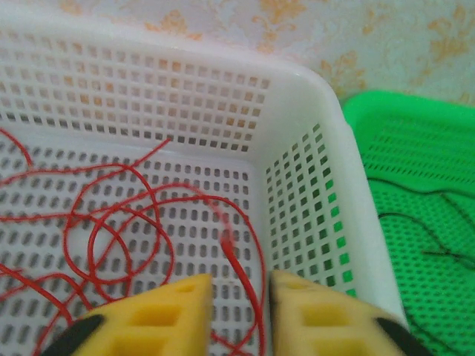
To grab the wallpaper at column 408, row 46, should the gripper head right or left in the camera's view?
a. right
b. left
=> a
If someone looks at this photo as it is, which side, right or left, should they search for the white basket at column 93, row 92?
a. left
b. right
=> a
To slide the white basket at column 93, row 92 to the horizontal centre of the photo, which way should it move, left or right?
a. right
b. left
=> a
